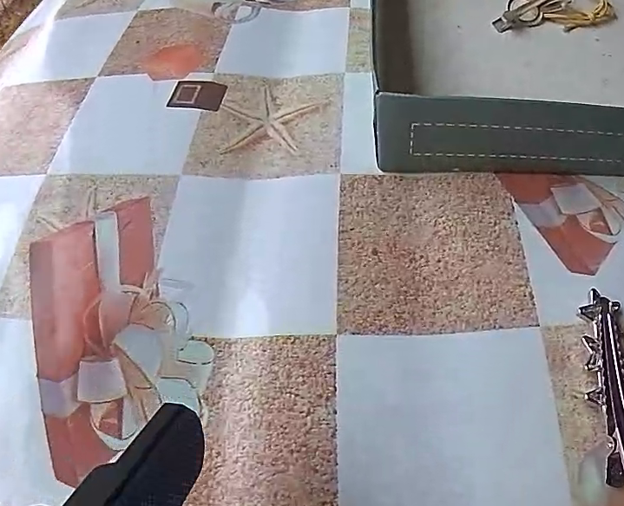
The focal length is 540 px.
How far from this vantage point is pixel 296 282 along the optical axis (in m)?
0.174

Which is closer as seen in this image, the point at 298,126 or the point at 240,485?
the point at 240,485

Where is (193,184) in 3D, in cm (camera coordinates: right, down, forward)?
(-4.6, -2.6, 20.3)

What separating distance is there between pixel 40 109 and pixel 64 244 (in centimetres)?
9.2

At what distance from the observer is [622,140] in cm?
17.0

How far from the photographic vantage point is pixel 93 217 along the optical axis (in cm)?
19.5

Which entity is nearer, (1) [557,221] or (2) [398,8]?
(1) [557,221]

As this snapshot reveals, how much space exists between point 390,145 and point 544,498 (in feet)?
0.419

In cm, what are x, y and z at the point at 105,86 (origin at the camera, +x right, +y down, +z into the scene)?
(-10.5, -8.0, 24.2)

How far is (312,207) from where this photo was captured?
0.192 metres

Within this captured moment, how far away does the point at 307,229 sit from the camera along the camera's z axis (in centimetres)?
18.6

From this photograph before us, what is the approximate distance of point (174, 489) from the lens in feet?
0.327

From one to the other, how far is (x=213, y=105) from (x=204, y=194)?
53 mm

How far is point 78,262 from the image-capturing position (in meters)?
0.183

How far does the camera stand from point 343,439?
143 millimetres

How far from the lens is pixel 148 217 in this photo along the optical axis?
0.637 ft

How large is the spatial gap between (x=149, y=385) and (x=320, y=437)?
5.5 cm

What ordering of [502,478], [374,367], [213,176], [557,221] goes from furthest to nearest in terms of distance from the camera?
[213,176] > [557,221] > [374,367] > [502,478]

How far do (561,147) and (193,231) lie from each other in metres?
0.137

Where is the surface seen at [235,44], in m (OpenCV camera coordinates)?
(-0.042, -0.105, 0.259)

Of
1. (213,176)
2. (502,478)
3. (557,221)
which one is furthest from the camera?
(213,176)

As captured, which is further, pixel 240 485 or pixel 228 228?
pixel 228 228

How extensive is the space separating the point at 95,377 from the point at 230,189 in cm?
8.5
